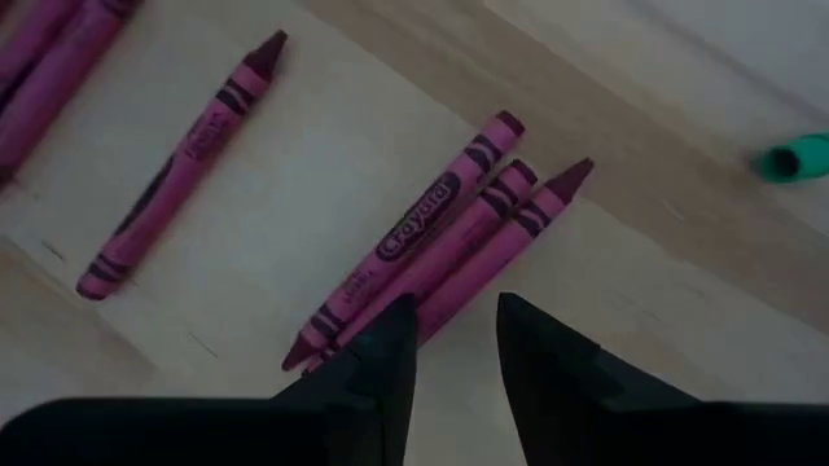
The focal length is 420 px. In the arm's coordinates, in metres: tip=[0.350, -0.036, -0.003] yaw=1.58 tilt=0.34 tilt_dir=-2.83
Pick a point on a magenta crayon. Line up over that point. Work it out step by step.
Magenta crayon: pixel (188, 163)
Spot straight below the gripper: (459, 306)
Gap right in the picture ≈ -0.074 m
Gap up in the picture ≈ 0.039 m
Picture right, in the arm's axes = (cos(yaw), sin(yaw)) = (cos(1.58), sin(1.58)) = (-0.009, 1.000)
Picture up, in the arm's axes = (-sin(yaw), cos(yaw)) = (-1.000, -0.009)
Move = gap right * picture right + gap up * picture up = -0.074 * (-0.009, 1.000) + 0.039 * (-1.000, -0.009) = (-0.038, -0.074) m
Target = tip + move = (0.350, -0.036) + (-0.038, -0.074) = (0.312, -0.110) m
Distance to move = sqrt((-0.038)^2 + (-0.074)^2) = 0.083 m
Lined up before the move (within 0.02 m)? 0.083 >= 0.02, so no
